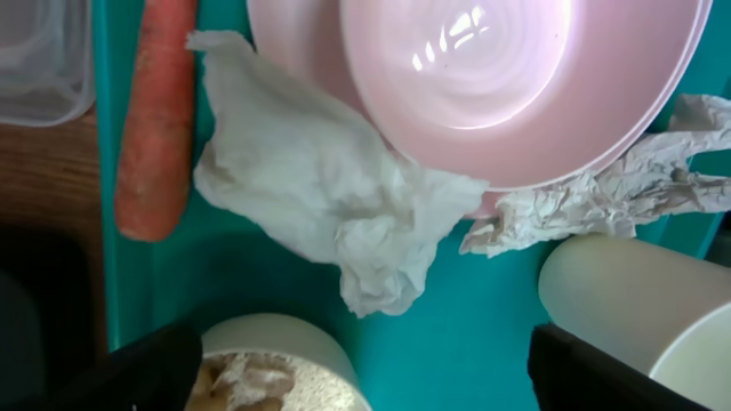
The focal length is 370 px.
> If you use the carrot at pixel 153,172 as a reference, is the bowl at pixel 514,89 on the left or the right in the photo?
Right.
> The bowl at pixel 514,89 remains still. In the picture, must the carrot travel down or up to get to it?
Up.
